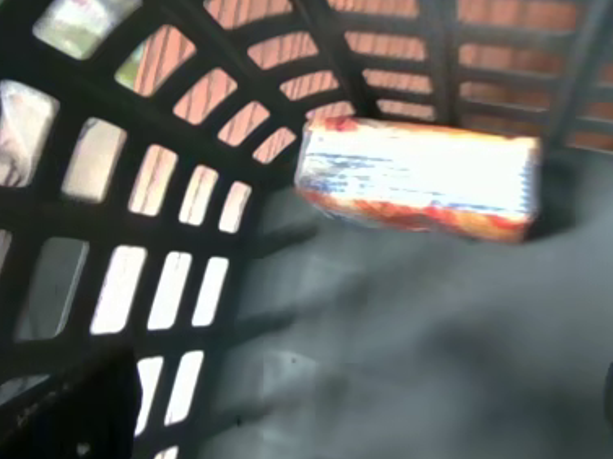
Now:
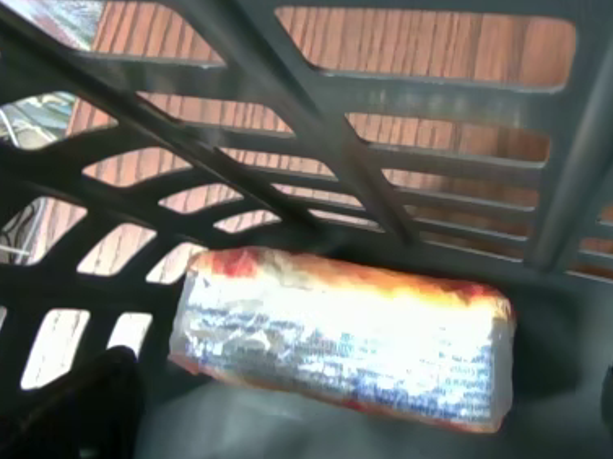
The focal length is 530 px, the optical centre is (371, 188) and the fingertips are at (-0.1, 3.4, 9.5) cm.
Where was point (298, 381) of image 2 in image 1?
[393, 197]
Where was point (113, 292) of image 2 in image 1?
[233, 160]
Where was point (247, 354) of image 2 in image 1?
[356, 180]
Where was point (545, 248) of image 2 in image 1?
[557, 116]
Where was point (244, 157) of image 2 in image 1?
[359, 42]
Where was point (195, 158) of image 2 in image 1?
[324, 44]
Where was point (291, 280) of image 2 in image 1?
[385, 133]
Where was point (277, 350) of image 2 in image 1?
[377, 177]
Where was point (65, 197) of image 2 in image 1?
[230, 71]
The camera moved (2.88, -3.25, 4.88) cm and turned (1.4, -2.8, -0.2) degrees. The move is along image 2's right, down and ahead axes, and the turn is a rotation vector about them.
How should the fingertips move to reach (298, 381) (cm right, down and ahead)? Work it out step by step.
Same point in image 1: (393, 197)
Lens distortion: small
Without the rotation = (393, 197) rotated by (-1.4, 2.8, 0.2) degrees = (419, 210)
Parallax in y = 210 - 381 = -171 px
Pixels from centre = 210 - 188 = 22 px
Depth = (focal length * move down - pixels from centre * move ahead) / parallax = (530 * (-3.25) - 22 * 4.88) / (-171) = (-1722.5 - 107.36) / (-171) = -1829.86 / (-171) = 10.7 cm
Right of the camera = (x - centre x) * depth / focal length = (298 - 371) * 10.7 / 530 = -1.5 cm
Down from the camera = (y - centre y) * depth / focal length = (381 - 188) * 10.7 / 530 = 3.9 cm
From the fingertips = (right, down, depth) - fingertips = (-1.5, 3.9, 10.7) - (-0.1, 3.4, 9.5) = (-1.4, 0.5, 1.2) cm
Between the fingers? maybe
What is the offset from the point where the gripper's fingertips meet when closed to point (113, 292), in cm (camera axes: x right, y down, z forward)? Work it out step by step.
Same point in image 1: (233, 160)
Lens distortion: small
Without the rotation = (233, 160) rotated by (-1.4, 2.8, 0.2) degrees = (261, 173)
Parallax in x = 261 - 113 = 148 px
Pixels from centre = 261 - 371 = -110 px
Depth = (focal length * move right - pixels from centre * move ahead) / parallax = (530 * 2.88 - (-110) * 4.88) / 148 = (1526.4 - (-536.8)) / 148 = 2063.2 / 148 = 13.9 cm
Right of the camera = (x - centre x) * depth / focal length = (113 - 371) * 13.9 / 530 = -6.8 cm
Down from the camera = (y - centre y) * depth / focal length = (292 - 188) * 13.9 / 530 = 2.7 cm
From the fingertips = (right, down, depth) - fingertips = (-6.8, 2.7, 13.9) - (-0.1, 3.4, 9.5) = (-6.7, -0.7, 4.4) cm
Between the fingers? no
